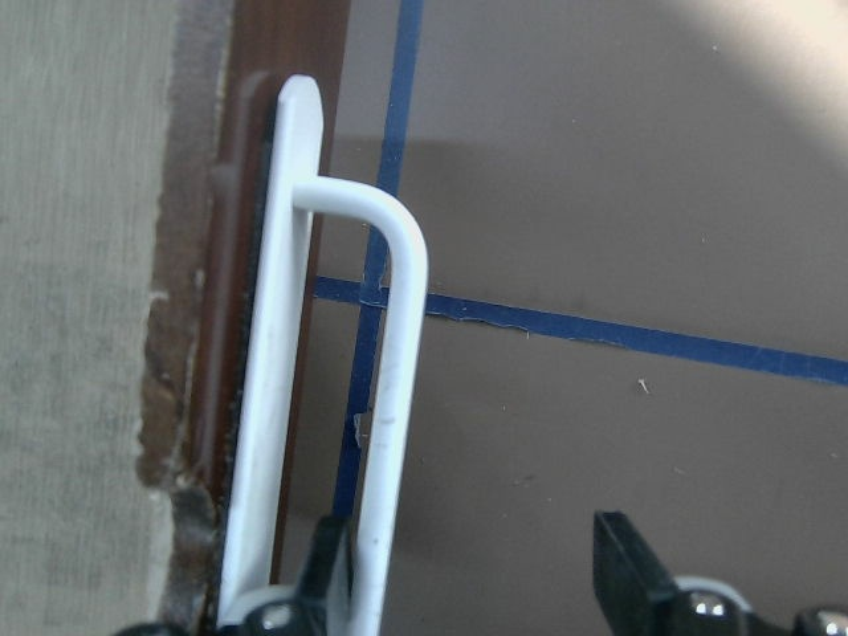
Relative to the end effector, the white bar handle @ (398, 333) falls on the left.
